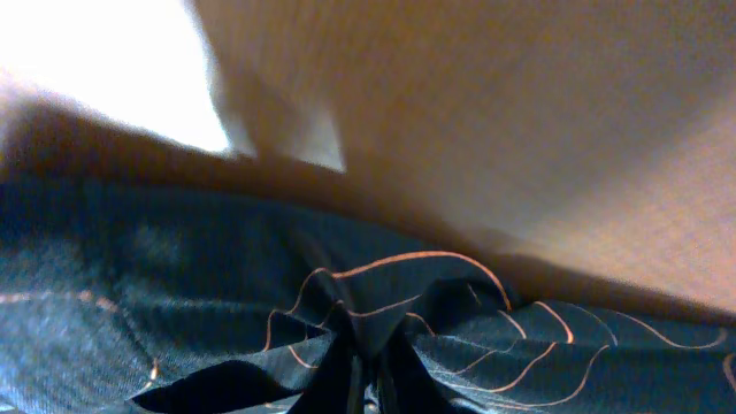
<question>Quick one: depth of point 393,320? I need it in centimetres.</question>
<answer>9.1cm, roughly.</answer>
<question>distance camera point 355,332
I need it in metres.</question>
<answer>Looks like 0.084m.</answer>
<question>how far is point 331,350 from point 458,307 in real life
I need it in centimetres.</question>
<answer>Looks like 4.0cm.</answer>
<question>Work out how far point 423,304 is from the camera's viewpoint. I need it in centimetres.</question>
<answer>Looks like 10.0cm.</answer>
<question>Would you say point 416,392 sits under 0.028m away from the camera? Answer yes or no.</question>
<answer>no</answer>
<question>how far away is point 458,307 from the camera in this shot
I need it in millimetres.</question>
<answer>Point 458,307 sits about 99mm away.</answer>
